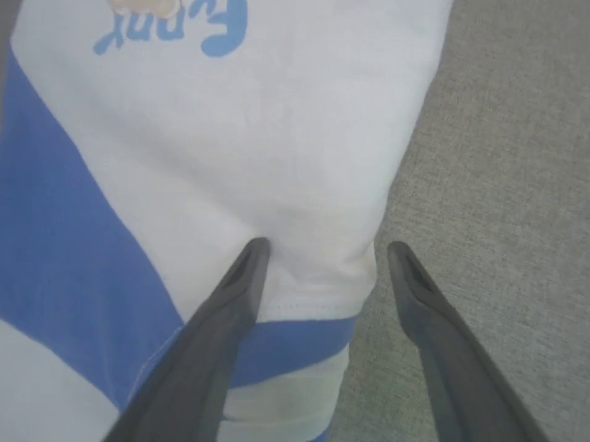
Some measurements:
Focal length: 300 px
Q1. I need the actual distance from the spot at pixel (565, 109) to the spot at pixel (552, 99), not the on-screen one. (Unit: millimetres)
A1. About 8 mm, straight-line.

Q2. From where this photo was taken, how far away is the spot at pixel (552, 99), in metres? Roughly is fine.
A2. Close to 0.14 m.

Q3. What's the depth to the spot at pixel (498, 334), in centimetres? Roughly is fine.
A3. Approximately 12 cm.

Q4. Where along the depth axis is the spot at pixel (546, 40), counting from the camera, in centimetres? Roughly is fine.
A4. Its depth is about 15 cm.

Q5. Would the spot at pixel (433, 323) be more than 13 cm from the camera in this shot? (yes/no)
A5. No

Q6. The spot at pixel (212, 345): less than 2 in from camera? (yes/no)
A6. No

